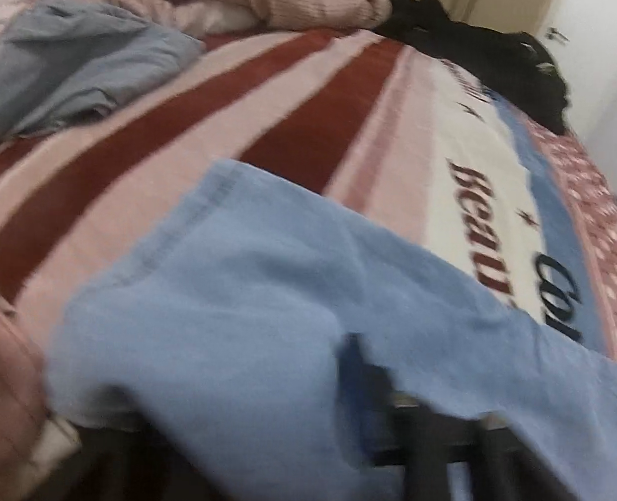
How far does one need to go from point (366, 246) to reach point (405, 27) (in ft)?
2.770

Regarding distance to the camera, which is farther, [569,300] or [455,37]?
[455,37]

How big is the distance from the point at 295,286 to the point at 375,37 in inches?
30.40

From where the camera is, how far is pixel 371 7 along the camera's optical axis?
628 millimetres

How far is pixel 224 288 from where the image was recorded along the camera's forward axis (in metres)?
0.124

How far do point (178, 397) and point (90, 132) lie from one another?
0.276 meters

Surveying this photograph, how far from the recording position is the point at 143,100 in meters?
0.272

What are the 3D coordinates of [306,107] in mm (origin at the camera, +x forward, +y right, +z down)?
(297, -2, -151)

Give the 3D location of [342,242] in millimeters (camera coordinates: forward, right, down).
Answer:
(153, 17, -4)

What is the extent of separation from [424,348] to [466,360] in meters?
0.026

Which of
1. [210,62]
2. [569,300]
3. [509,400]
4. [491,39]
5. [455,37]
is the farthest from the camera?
[455,37]

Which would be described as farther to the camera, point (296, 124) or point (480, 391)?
point (296, 124)

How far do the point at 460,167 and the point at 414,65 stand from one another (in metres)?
0.378

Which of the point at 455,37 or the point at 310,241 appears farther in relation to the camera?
the point at 455,37

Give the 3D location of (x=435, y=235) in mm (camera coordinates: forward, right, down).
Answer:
(204, 90, -11)

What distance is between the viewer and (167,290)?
0.117m

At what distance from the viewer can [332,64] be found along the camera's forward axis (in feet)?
1.331

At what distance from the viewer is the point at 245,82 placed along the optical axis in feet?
1.071

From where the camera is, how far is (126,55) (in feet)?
0.897

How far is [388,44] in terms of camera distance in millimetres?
602

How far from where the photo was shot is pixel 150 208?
6.79 inches

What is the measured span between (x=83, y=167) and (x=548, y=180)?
1.756ft

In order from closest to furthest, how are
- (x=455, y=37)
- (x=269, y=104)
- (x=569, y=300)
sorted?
(x=569, y=300), (x=269, y=104), (x=455, y=37)
